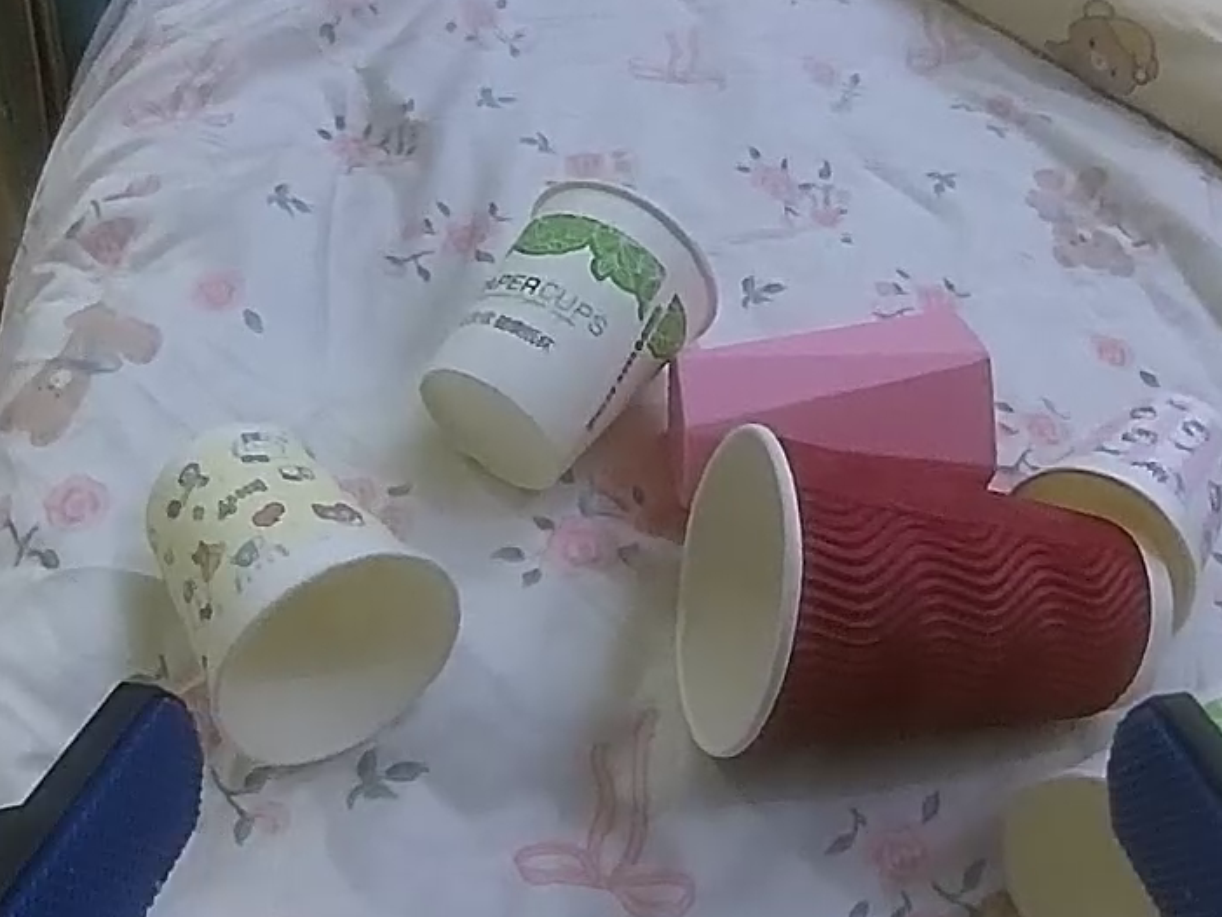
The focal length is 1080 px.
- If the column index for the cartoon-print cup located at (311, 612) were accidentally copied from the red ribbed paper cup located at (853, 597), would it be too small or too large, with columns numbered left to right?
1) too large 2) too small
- 1)
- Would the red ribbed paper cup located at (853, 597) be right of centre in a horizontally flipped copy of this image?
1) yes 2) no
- 2)
